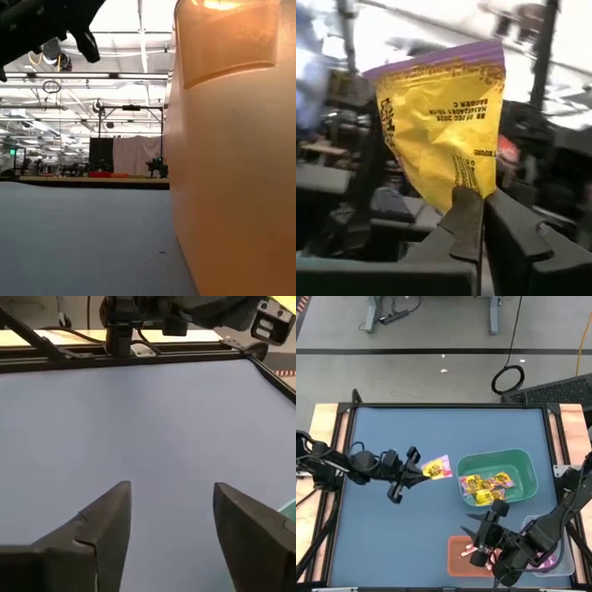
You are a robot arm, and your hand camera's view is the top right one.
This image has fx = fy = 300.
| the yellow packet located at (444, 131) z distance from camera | 10.8 centimetres |
